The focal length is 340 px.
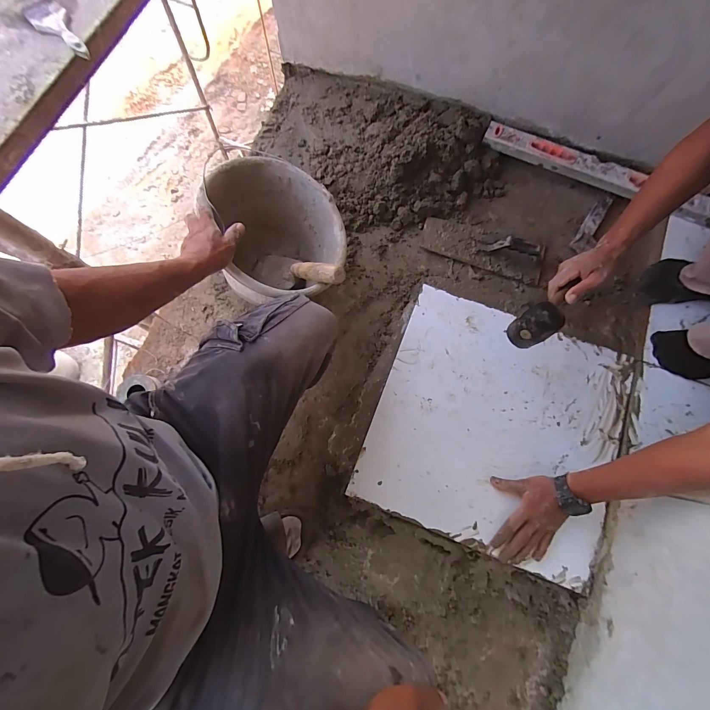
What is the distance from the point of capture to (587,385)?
0.742 metres

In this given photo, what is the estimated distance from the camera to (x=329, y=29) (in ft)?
2.756

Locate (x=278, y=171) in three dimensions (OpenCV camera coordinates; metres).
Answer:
(-0.155, -0.372, 0.682)

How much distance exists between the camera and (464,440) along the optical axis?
2.329ft

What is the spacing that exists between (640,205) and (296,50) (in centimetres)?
91.9

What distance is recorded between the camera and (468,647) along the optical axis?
2.149 feet

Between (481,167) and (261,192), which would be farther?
(481,167)

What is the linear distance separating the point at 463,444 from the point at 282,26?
3.475 ft

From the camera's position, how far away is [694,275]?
0.693 meters

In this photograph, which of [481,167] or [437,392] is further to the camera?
[481,167]

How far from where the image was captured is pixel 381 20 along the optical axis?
0.790m

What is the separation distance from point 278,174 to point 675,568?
96.8cm

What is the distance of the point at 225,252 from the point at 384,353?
0.398 metres

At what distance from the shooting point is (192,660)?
384 mm

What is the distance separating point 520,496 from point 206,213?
2.557 ft

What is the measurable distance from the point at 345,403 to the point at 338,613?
39.4 centimetres

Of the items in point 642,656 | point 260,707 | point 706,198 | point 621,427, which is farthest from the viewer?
point 706,198

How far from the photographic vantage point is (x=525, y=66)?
77.9 centimetres

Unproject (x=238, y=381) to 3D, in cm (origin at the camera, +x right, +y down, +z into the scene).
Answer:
(-16.6, 3.8, 47.9)

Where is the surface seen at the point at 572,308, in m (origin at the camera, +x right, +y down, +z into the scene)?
(0.524, -0.113, 0.812)

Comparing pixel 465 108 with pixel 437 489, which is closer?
pixel 437 489

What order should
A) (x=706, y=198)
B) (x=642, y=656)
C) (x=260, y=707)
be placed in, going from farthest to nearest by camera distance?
1. (x=706, y=198)
2. (x=642, y=656)
3. (x=260, y=707)

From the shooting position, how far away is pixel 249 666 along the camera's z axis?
1.255 feet
